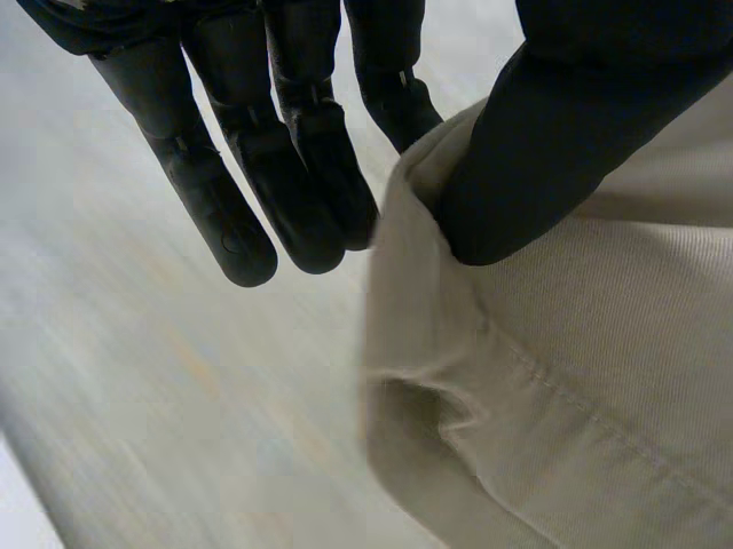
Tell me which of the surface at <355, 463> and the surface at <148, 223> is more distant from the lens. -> the surface at <148, 223>
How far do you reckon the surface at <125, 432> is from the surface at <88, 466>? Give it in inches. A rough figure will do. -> 2 inches
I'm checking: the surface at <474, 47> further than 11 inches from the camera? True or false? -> true
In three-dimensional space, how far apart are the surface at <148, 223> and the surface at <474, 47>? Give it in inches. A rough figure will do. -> 22 inches
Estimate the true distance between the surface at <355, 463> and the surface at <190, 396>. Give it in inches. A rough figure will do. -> 8 inches
